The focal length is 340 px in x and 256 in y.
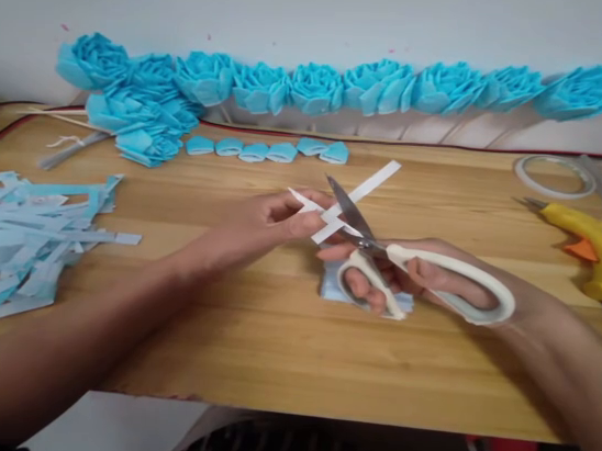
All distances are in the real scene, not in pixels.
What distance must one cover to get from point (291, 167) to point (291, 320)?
0.223 m

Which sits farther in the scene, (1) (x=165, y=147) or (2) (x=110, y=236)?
(1) (x=165, y=147)

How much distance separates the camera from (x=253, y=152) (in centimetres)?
40.5

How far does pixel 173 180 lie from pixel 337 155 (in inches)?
7.75

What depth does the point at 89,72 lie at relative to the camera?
0.954 feet

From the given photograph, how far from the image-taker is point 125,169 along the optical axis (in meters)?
0.382

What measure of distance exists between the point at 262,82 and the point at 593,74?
1.063 feet

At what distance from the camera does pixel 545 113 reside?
0.364 metres

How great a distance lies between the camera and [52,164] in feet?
1.223

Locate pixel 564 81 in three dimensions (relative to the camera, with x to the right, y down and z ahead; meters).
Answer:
(0.255, -0.186, 0.329)

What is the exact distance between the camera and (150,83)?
1.135ft

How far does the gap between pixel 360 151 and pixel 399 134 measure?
2.54 inches

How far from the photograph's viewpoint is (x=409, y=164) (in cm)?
43.2

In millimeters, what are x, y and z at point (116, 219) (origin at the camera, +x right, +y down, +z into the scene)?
(-187, -8, 342)

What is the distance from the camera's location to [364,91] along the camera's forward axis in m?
0.329

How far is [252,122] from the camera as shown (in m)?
0.449

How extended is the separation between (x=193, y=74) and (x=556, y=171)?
45.8 cm

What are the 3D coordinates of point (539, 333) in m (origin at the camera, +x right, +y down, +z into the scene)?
(0.158, 0.095, 0.245)

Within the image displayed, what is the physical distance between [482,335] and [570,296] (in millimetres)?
109
